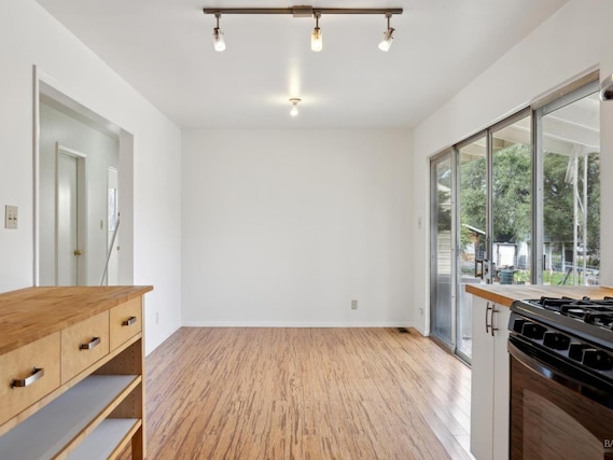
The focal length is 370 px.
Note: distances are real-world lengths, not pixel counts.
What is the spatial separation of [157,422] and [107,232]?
3.34 meters

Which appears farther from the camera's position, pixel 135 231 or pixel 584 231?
pixel 135 231

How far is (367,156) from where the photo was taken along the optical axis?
485 centimetres

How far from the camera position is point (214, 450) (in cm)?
209

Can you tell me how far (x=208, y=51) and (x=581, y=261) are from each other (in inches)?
110

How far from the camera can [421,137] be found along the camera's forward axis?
179 inches

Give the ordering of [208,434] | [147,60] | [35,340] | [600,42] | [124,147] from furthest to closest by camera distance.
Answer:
[124,147] > [147,60] > [208,434] > [600,42] > [35,340]

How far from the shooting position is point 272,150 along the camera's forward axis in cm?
483

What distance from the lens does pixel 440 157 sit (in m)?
4.20

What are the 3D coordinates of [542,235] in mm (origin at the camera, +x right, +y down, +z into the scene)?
(1598, 36, 2541)

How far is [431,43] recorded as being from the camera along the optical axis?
2573mm

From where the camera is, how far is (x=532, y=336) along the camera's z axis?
4.24 ft

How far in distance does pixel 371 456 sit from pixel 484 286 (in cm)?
114

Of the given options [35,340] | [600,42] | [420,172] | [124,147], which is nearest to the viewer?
[35,340]

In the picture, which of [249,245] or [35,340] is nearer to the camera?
[35,340]

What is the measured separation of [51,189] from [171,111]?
1.51m

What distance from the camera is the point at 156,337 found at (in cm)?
397

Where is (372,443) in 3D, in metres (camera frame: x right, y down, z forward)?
(0.39, 1.27, 2.20)

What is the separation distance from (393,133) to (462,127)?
1.47 meters

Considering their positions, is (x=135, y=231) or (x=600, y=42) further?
(x=135, y=231)

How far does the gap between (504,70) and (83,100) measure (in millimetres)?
3043

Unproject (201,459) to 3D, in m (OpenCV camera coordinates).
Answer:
(-0.57, 1.26, 2.01)

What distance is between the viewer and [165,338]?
13.8 feet
